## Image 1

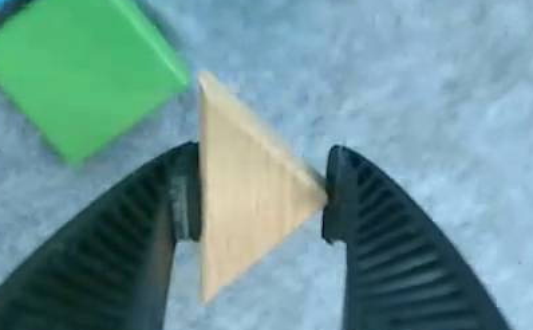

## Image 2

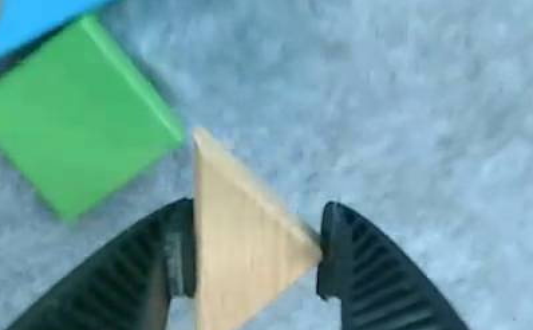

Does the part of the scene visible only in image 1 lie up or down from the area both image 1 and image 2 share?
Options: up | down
down
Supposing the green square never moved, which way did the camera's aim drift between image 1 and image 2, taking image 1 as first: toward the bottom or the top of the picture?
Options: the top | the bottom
the top
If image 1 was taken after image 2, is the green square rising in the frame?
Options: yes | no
yes
